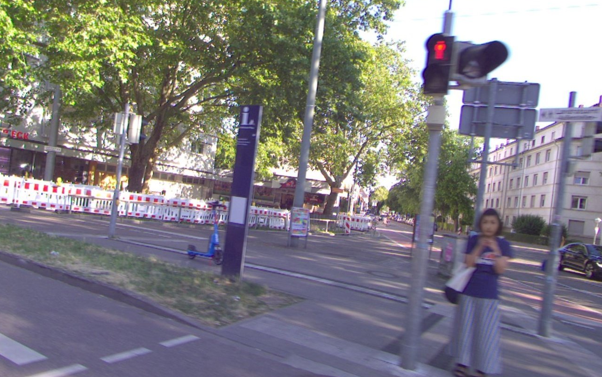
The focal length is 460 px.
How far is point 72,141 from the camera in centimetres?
3415

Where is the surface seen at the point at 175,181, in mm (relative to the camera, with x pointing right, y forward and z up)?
(-12693, 45503, 663)

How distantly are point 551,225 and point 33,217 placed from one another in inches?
2270

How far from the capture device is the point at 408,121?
45570 mm

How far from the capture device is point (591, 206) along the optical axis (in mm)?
61545

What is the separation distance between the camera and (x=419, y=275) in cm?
475

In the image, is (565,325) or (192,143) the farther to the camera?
(192,143)

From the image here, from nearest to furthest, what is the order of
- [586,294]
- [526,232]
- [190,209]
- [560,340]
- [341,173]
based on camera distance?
[560,340], [586,294], [190,209], [341,173], [526,232]

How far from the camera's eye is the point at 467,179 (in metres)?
77.8

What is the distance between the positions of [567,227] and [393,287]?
61819 millimetres

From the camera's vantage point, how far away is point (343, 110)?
19163 millimetres

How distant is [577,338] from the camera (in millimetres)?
7712

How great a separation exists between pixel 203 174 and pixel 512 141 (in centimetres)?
3841

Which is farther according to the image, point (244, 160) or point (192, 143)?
point (192, 143)

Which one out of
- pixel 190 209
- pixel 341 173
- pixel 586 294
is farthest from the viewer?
pixel 341 173

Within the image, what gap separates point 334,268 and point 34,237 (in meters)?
7.05

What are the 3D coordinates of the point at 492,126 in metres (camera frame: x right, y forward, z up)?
(4.00, 10.30, 1.25)

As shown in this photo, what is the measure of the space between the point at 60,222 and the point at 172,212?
31.2 feet

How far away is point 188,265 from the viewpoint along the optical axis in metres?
9.14

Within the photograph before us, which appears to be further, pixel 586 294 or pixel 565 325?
pixel 586 294

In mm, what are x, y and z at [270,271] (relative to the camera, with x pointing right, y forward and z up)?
(-655, 9594, -1663)

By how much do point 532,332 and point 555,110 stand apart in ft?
10.7

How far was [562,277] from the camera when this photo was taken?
20227 mm
